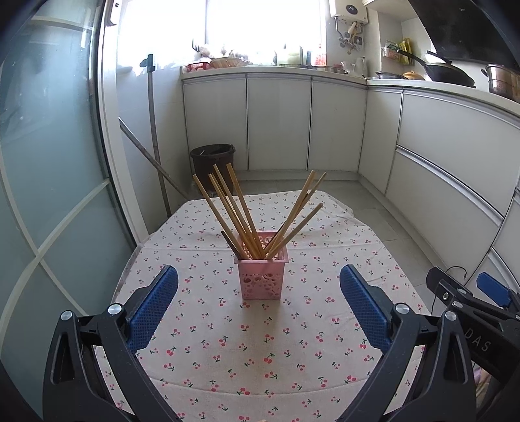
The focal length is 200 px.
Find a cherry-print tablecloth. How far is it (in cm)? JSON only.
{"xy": [260, 350], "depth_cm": 24.9}
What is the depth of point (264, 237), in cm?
34.2
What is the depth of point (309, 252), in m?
0.430
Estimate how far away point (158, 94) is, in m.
0.736
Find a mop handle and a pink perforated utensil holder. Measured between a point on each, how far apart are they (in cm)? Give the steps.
Mop handle: at (154, 129), depth ~ 59.9 cm
Pink perforated utensil holder: at (261, 277), depth ~ 29.8 cm
Difference in the image plane ~ 54.5 cm
Depth difference = 59.9 - 29.8 = 30.1 cm
Total distance = sqrt(difference in the image plane**2 + depth difference**2) = sqrt(54.5**2 + 30.1**2) = 62.3 cm
